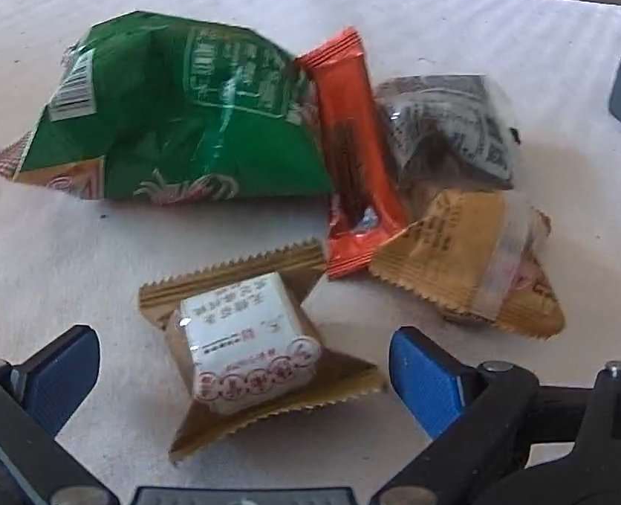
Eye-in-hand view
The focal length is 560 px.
The depth of the gold cracker pack located at 470,259 is 6.7 inches.
The depth of the surface at 382,23 is 14.9 inches.
The depth of the big green bag located at 171,112 is 7.9 inches.
The depth of the newsprint-patterned pack located at 453,126 is 9.0 inches.
The depth of the orange bar located at 352,154 is 8.5 inches.
The depth of the white label located at 248,352 is 4.9 inches.
